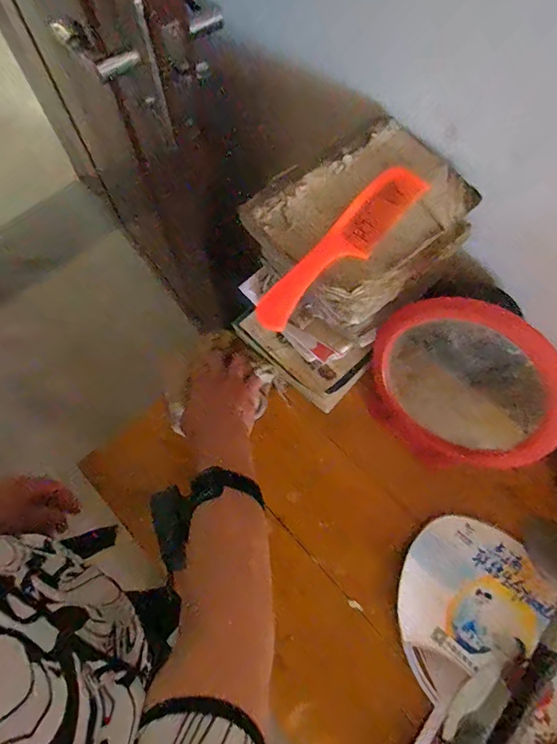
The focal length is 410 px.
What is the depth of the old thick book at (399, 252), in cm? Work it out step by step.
Opposite edges: (283, 274), (427, 145)
Real span ≈ 20.4 cm
Span in pixels = √((427 - 283)² + (274 - 145)²) = 193 px
Depth = focal length · real span / span in pixels = 410 · 20.4 / 193 = 43.3 cm
